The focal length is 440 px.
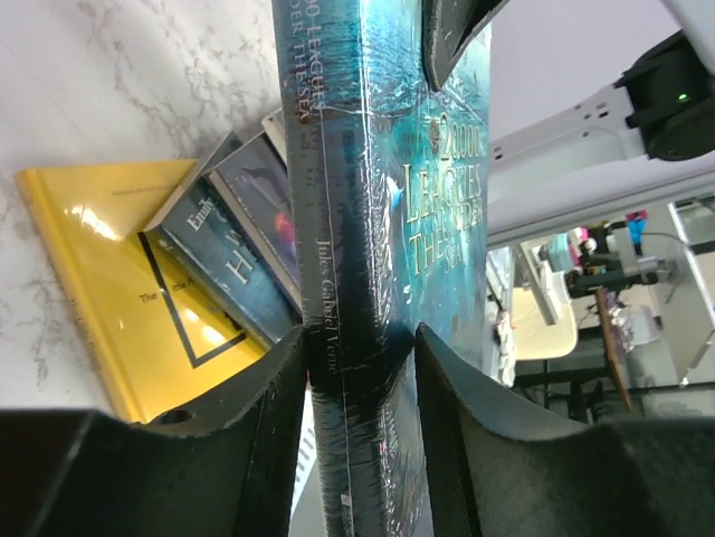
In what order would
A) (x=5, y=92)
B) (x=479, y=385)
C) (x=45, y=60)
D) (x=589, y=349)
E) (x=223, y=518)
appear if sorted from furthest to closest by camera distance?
(x=589, y=349), (x=45, y=60), (x=5, y=92), (x=479, y=385), (x=223, y=518)

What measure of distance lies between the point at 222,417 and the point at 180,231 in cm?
27.2

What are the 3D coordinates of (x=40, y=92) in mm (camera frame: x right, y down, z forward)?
(-223, -122, 298)

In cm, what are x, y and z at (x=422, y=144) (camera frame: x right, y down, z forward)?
(2.1, -4.5, 15.7)

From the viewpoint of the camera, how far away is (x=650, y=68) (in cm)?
39.5

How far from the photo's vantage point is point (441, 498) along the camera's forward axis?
0.090 m

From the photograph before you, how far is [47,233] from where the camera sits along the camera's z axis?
0.272 meters

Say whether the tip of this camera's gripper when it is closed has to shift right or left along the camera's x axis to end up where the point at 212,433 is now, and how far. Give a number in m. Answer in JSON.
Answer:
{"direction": "left", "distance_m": 0.018}

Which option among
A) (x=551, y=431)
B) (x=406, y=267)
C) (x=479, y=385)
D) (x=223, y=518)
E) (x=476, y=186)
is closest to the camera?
(x=551, y=431)

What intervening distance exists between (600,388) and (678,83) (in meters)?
3.921

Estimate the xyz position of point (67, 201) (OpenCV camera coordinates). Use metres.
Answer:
(-0.193, -0.044, 0.282)

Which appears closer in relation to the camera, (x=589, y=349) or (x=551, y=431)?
(x=551, y=431)

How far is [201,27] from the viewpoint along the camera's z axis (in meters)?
0.444

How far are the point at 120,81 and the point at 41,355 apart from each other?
0.731 ft

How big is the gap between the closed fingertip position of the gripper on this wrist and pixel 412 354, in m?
0.022

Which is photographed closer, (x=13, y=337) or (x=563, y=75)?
(x=13, y=337)

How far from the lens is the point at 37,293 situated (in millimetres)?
268

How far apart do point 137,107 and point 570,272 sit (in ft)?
4.798

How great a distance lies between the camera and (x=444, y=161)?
184 mm

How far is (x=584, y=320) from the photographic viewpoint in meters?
3.785

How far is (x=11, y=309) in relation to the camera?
25.5cm

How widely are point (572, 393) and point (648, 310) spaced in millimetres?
1005

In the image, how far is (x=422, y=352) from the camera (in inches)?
4.57

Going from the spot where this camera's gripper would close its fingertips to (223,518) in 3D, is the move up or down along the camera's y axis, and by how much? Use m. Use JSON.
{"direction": "down", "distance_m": 0.019}

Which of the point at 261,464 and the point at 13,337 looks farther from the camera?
the point at 13,337

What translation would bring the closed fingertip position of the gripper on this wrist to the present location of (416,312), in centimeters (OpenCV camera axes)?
(2.0, -0.4, 0.6)

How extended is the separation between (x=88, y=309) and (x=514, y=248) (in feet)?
4.102
